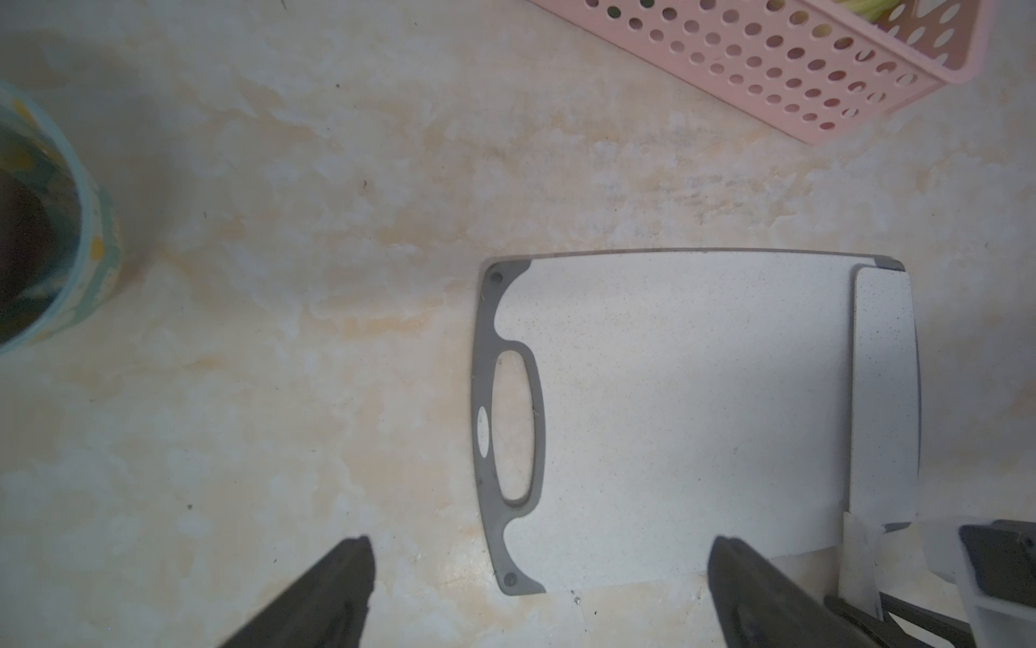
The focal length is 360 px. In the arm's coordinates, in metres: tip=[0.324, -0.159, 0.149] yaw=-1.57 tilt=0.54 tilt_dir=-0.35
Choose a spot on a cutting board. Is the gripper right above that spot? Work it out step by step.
Cutting board: at (673, 392)
Where the gripper would land: (482, 427)
Offset right in the image ≈ 0.128 m
Offset up in the image ≈ 0.017 m
Image right, in the arm's axes = (cos(yaw), sin(yaw)) = (cos(-1.57), sin(-1.57)) = (0.001, -1.000)
Image up, in the arm's axes = (-sin(yaw), cos(yaw)) = (1.000, 0.001)
Move = offset right · image right + offset up · image up = 0.128 · (0.001, -1.000) + 0.017 · (1.000, 0.001) = (0.017, -0.128) m
New position = tip + move = (0.324, -0.159) + (0.017, -0.128) = (0.341, -0.287) m
Length of the move = √(0.017² + (-0.128)²) = 0.129 m
Lined up (within 0.02 m)? 0.129 ≥ 0.02, so no
